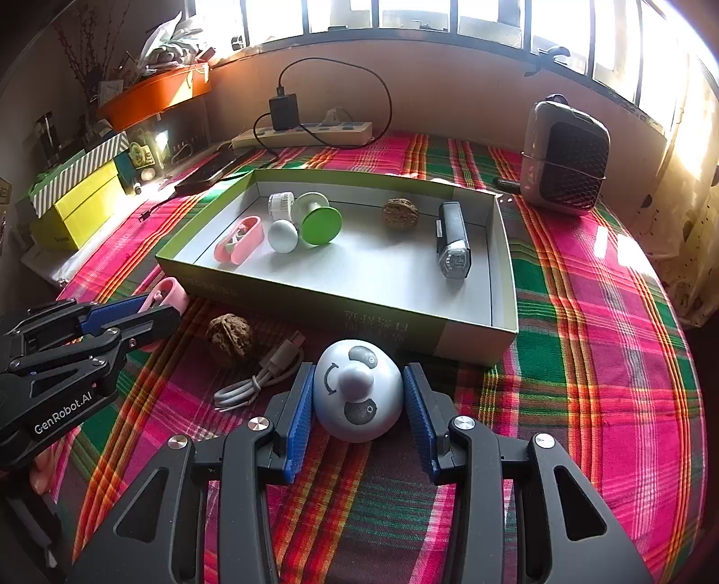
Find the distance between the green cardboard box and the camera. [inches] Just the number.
6.0
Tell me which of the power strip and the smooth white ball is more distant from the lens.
power strip
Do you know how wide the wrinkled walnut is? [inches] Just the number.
1.1
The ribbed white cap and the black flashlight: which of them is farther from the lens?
ribbed white cap
